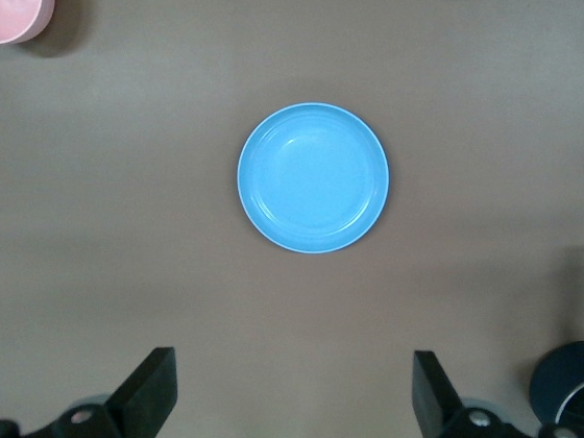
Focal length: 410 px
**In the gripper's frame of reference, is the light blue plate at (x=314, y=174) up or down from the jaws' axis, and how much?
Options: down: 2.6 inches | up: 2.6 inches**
up: 2.6 inches

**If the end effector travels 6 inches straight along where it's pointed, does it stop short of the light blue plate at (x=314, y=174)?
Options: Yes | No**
Yes

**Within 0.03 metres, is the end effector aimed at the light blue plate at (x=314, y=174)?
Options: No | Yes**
No

